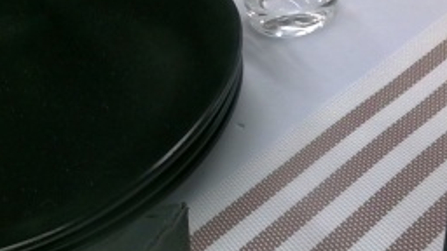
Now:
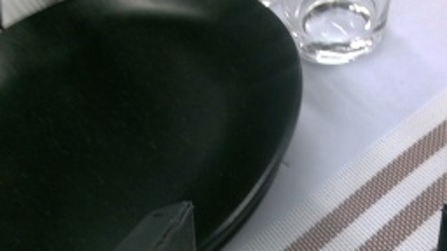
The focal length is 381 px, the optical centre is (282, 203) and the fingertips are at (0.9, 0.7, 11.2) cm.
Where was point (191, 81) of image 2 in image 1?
[146, 51]
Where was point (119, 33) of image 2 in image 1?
[77, 11]
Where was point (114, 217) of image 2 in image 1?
[66, 168]
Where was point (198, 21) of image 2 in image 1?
out of view
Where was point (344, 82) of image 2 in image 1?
[298, 52]
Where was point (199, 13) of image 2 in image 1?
out of view
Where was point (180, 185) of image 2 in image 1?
[131, 138]
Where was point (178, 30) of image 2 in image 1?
[134, 8]
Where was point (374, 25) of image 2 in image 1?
[326, 0]
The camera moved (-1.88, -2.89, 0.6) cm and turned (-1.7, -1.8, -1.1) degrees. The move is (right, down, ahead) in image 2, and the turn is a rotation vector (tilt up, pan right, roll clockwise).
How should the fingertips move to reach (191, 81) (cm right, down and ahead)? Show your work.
Same point in image 1: (146, 51)
Lens distortion: small
With the camera's turn undone = (146, 51) rotated by (1.7, 1.8, 1.1) degrees = (161, 37)
Disparity in y = 37 - 81 = -44 px
Pixels from centre = 37 - 203 = -166 px
Depth = (focal length * move down - pixels from centre * move ahead) / disparity = (381 * (-2.89) - (-166) * 0.6) / (-44) = (-1101.09 - (-99.6)) / (-44) = -1001.49 / (-44) = 22.8 cm
Right of the camera = (x - centre x) * depth / focal length = (191 - 282) * 22.8 / 381 = -5.4 cm
Down from the camera = (y - centre y) * depth / focal length = (81 - 203) * 22.8 / 381 = -7.3 cm
From the fingertips = (right, down, depth) - fingertips = (-5.4, -7.3, 22.8) - (0.9, 0.7, 11.2) = (-6.3, -8.0, 11.6) cm
If I closed now, would that point be between the fingertips? no
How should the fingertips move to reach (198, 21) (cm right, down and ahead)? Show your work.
Same point in image 1: out of view, so can't triangulate
Depth ≈ 23.1 cm
Right of the camera = (x - centre x) * depth / focal length = (198 - 282) * 23.1 / 381 = -5.1 cm
Down from the camera = (y - centre y) * depth / focal length = (21 - 203) * 23.1 / 381 = -11.0 cm
From the fingertips = (right, down, depth) - fingertips = (-5.1, -11.0, 23.1) - (0.9, 0.7, 11.2) = (-6.0, -11.7, 11.9) cm
If I closed now, would that point be between the fingertips? no
